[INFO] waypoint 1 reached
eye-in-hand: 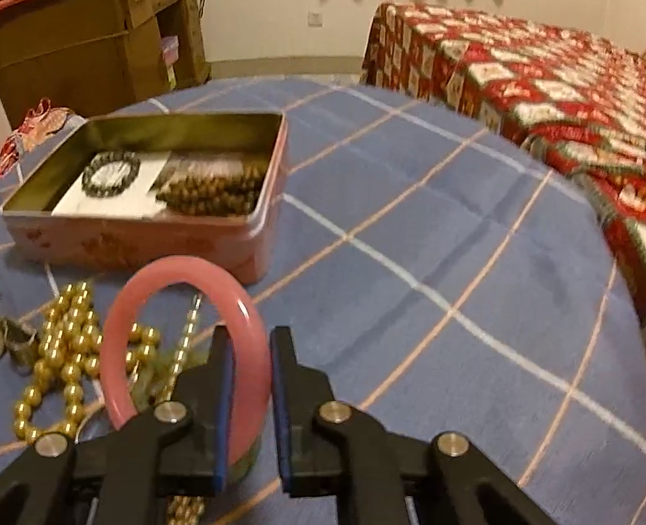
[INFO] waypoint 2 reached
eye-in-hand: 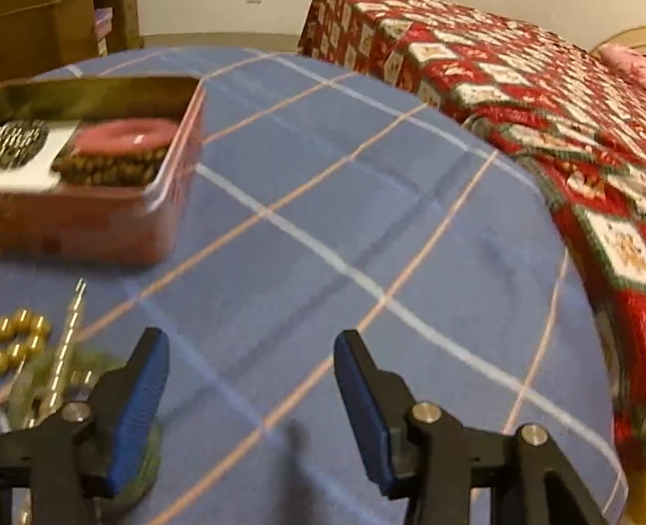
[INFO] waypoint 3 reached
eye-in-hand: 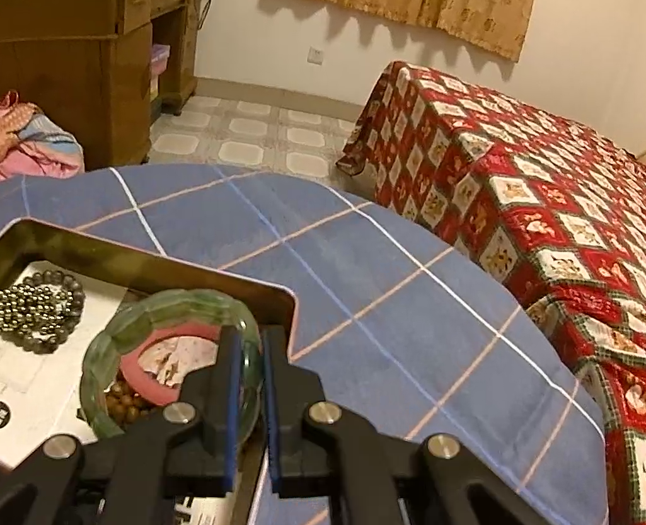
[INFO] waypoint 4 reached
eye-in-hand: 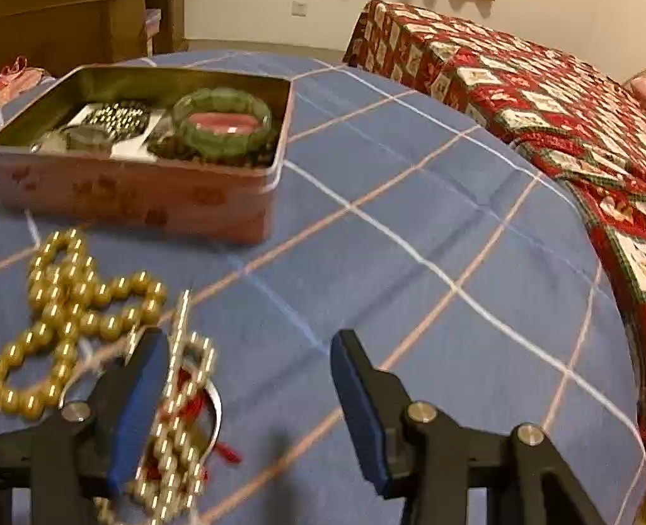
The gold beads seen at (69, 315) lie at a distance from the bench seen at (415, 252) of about 20 cm.
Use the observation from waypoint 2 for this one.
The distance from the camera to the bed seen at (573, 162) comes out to 37 cm.
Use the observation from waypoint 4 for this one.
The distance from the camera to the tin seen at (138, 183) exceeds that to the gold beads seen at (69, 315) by 4 cm.
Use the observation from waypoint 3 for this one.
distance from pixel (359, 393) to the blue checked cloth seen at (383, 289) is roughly 10 cm
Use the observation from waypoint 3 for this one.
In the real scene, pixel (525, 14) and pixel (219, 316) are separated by 249 cm, point to point.
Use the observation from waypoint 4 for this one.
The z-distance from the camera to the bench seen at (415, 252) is 24 cm.
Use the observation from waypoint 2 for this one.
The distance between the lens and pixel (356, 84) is 38 cm.
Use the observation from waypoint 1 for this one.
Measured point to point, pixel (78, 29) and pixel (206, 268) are 126 cm apart.
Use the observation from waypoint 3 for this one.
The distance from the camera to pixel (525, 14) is 170 cm.
